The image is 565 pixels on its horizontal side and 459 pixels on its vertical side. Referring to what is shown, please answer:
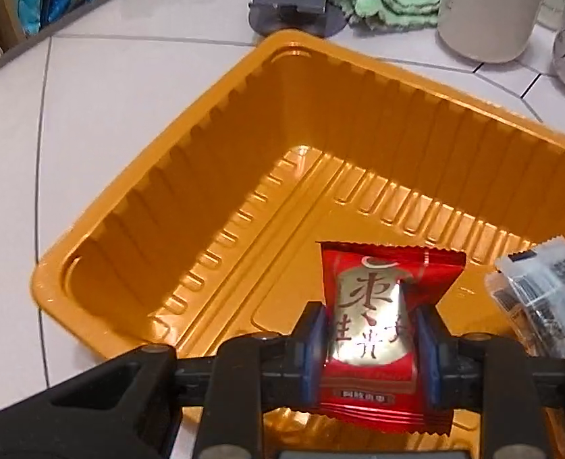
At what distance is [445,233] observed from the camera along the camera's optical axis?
0.284 metres

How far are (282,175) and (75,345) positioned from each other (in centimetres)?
16.2

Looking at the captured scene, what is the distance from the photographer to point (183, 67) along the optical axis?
38.8cm

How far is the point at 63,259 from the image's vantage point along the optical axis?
0.686 ft

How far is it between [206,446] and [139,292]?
0.635ft

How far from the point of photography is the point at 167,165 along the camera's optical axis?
24.5 cm

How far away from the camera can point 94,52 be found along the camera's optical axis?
40.8 cm

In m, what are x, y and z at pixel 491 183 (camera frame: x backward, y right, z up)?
(-0.270, 0.119, 0.026)

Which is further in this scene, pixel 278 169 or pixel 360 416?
pixel 278 169

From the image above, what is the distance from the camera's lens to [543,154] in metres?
0.242

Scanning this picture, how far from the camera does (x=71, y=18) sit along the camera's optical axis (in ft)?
1.465

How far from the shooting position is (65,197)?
31.9 centimetres

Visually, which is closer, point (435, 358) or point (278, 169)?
point (435, 358)

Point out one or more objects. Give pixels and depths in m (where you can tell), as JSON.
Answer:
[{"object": "orange plastic tray", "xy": [223, 170], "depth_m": 0.282}, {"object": "clear packet", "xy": [553, 298]}, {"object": "red snack packet", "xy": [379, 305], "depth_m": 0.144}]

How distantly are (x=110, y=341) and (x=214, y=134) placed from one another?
128 mm

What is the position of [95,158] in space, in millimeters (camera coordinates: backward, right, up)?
(-336, -133, 47)

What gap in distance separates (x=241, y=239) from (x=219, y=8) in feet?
0.849

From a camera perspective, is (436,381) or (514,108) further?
(514,108)
